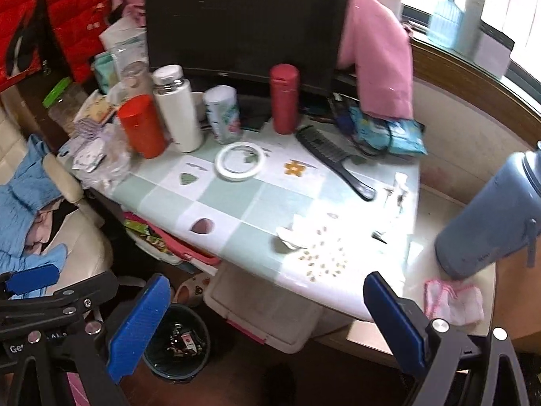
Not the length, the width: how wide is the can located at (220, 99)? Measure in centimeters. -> 6.6 centimeters
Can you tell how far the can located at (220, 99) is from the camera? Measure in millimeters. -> 440 millimeters
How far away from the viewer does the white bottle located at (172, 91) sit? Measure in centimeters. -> 40.0 centimeters
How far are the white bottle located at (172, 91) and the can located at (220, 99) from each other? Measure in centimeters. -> 9.8 centimeters
